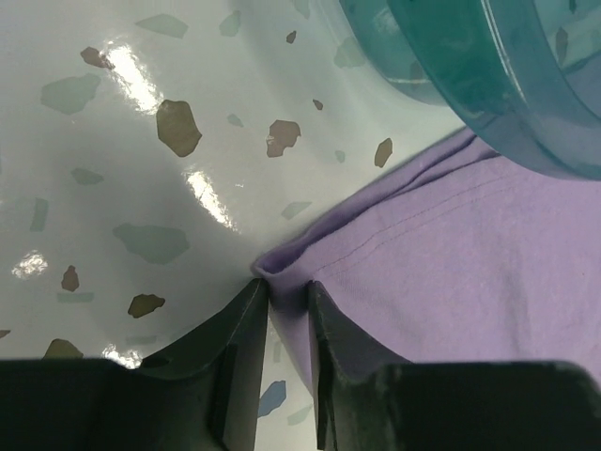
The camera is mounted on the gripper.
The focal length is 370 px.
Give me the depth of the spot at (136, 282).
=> That's 130 millimetres.
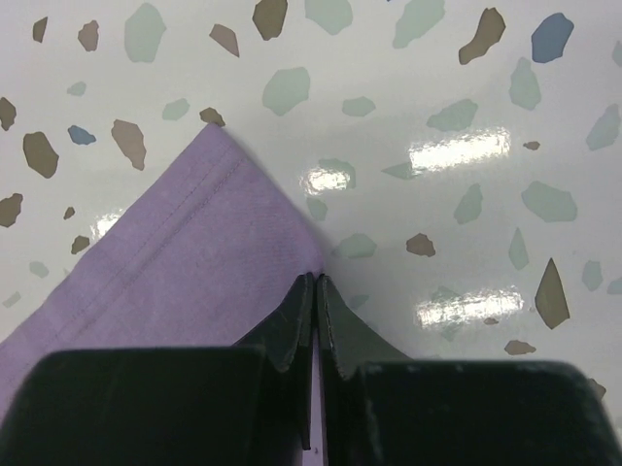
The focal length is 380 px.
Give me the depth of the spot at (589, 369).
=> That's 147 millimetres.
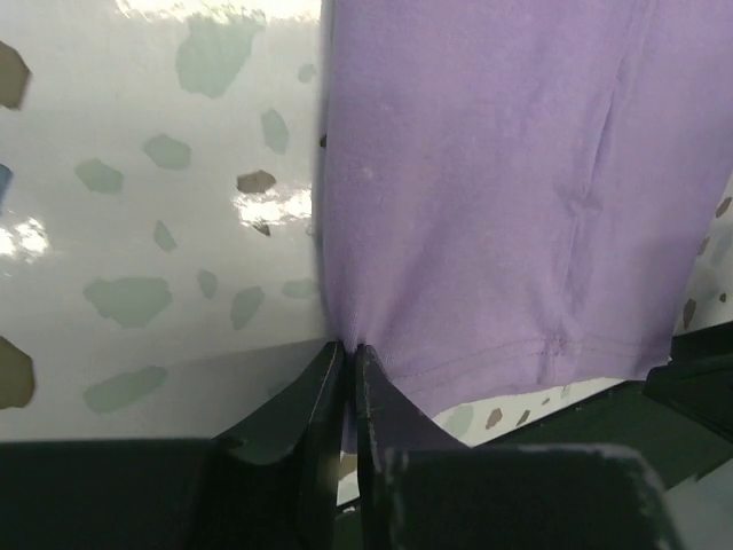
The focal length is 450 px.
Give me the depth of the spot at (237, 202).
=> That's 120 millimetres.
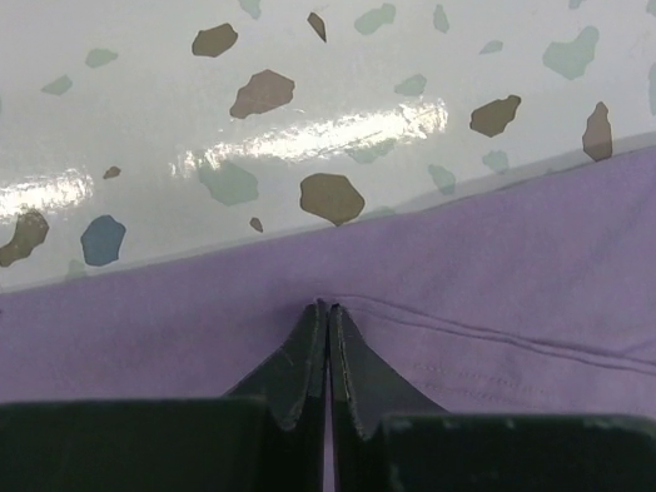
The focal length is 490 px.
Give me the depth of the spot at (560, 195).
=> That's 159 millimetres.
